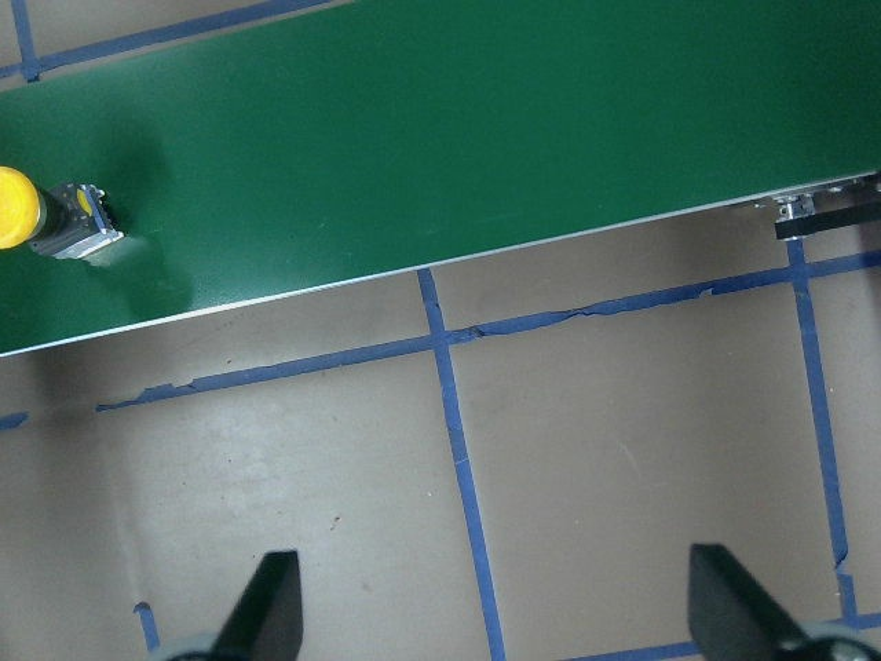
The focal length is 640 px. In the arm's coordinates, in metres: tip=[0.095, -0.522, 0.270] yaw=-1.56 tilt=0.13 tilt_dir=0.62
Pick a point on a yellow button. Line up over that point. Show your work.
Yellow button: pixel (19, 198)
Spot straight below the gripper: (492, 412)
Offset right in the image ≈ -0.225 m
Offset up in the image ≈ 0.126 m
Image right, in the arm's axes = (cos(yaw), sin(yaw)) = (cos(-1.56), sin(-1.56)) = (0.011, -1.000)
Image up, in the arm's axes = (-sin(yaw), cos(yaw)) = (1.000, 0.011)
Move = offset right × image right + offset up × image up = -0.225 × (0.011, -1.000) + 0.126 × (1.000, 0.011) = (0.124, 0.226) m
New position = tip + move = (0.095, -0.522) + (0.124, 0.226) = (0.219, -0.296) m
Distance to move = √(0.124² + 0.226²) = 0.258 m
Lined up before the move (within 0.02 m)? 0.258 ≥ 0.02, so no
